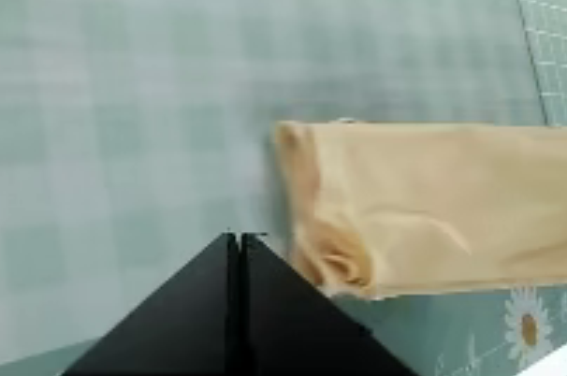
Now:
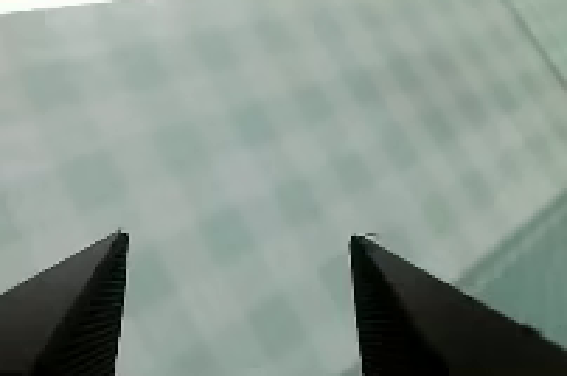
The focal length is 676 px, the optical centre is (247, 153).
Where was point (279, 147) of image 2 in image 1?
[274, 70]
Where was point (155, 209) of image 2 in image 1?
[148, 72]
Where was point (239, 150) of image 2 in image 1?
[239, 57]
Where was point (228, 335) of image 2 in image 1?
[173, 203]
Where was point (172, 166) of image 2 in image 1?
[175, 44]
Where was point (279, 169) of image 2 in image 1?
[267, 88]
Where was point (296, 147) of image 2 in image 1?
[288, 76]
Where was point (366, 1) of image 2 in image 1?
out of view
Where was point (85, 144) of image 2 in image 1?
out of view
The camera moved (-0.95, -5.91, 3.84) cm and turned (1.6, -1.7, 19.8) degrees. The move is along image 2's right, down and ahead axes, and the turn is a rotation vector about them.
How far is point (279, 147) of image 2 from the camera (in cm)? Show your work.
Match in image 1: (274, 70)
Lens distortion: small
Without the rotation = (274, 70) rotated by (-1.6, 1.7, -19.8) degrees = (267, 81)
Shift in y = 81 - 147 = -66 px
Pixels from centre = 81 - 153 = -72 px
Depth = (focal length * move down - pixels from centre * move ahead) / shift = (676 * (-5.91) - (-72) * 3.84) / (-66) = (-3995.16 - (-276.48)) / (-66) = -3718.68 / (-66) = 56.3 cm
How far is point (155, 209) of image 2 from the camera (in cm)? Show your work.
Match in image 1: (148, 72)
Lens distortion: small
Without the rotation = (148, 72) rotated by (-1.6, 1.7, -19.8) degrees = (150, 126)
Shift in y = 126 - 209 = -83 px
Pixels from centre = 126 - 153 = -27 px
Depth = (focal length * move down - pixels from centre * move ahead) / shift = (676 * (-5.91) - (-27) * 3.84) / (-83) = (-3995.16 - (-103.68)) / (-83) = -3891.48 / (-83) = 46.9 cm
